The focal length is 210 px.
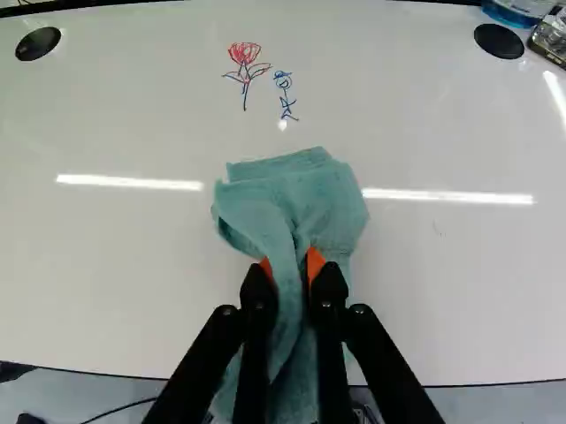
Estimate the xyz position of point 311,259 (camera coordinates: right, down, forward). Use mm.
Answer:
(13, 25, 134)

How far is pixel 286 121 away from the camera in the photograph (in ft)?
0.99

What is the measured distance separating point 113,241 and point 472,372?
424mm

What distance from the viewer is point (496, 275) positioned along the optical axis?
23.9 cm

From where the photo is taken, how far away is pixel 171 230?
0.26 m

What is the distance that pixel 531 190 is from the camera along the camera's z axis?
269 mm

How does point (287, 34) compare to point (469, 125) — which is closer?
point (469, 125)

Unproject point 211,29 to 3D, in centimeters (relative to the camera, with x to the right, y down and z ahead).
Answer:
(-13.5, -32.8, 35.7)

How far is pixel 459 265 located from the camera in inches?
9.54

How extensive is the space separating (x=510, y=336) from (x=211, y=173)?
396 millimetres

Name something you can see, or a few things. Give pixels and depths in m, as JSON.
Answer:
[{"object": "blue flower drawing", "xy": [284, 99], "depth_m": 0.315}, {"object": "red flower drawing", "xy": [246, 67], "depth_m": 0.333}]

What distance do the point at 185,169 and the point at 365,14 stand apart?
41.4 cm

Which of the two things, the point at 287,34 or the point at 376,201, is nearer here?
the point at 376,201

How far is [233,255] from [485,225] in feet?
1.01

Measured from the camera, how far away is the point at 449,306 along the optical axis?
0.23 m

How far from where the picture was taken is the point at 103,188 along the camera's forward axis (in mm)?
273

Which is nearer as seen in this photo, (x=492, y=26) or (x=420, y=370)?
(x=420, y=370)

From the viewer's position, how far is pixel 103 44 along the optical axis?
0.35 meters
